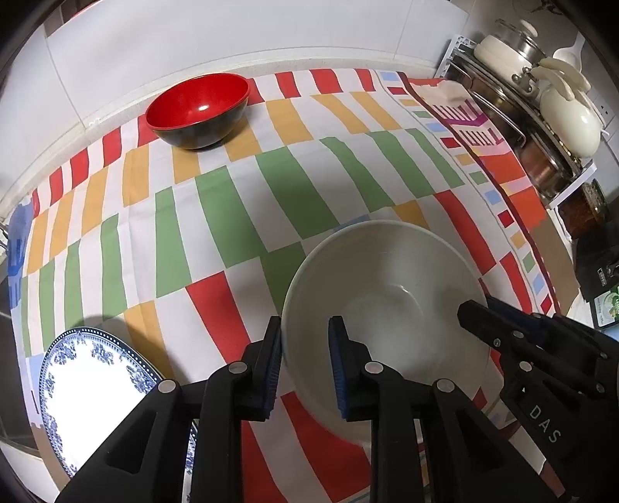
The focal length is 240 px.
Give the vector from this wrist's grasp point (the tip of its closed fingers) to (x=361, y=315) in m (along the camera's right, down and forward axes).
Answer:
(0.036, 0.000, 0.021)

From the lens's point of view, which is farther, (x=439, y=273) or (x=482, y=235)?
(x=482, y=235)

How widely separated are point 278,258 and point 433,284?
117mm

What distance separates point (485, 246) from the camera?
21.4 centimetres

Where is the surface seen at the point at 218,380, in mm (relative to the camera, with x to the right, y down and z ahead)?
(-29, 38, 67)

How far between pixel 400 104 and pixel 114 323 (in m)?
0.468

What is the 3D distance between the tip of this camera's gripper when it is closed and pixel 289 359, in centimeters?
3.3

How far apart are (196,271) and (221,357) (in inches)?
2.78

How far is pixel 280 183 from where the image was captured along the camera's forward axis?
0.213m

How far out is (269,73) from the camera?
269 mm

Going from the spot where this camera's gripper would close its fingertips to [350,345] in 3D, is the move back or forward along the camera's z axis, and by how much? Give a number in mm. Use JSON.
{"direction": "back", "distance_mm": 42}

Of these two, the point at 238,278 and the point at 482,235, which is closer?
the point at 238,278

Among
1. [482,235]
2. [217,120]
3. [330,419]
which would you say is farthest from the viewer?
[482,235]

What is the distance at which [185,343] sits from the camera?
0.509ft

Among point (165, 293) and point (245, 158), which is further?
point (245, 158)

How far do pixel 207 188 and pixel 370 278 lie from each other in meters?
0.168

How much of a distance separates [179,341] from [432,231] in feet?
0.804

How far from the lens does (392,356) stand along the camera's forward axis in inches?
5.68

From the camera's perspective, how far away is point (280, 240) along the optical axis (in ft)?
0.631

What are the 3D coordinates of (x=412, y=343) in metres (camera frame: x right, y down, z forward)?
(0.072, 0.055, 0.145)

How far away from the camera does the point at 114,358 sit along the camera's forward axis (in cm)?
12.3

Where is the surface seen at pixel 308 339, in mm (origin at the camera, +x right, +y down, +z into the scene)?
(1, 42, 126)

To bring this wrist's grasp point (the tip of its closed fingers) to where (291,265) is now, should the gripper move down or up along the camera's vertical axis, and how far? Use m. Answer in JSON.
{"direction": "up", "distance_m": 0.033}

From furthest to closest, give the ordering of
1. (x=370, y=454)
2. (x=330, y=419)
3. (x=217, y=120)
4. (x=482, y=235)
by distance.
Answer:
1. (x=482, y=235)
2. (x=217, y=120)
3. (x=370, y=454)
4. (x=330, y=419)

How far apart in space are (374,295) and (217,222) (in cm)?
14.1

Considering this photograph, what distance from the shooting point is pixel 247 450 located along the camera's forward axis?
0.130m

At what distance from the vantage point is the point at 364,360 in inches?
3.15
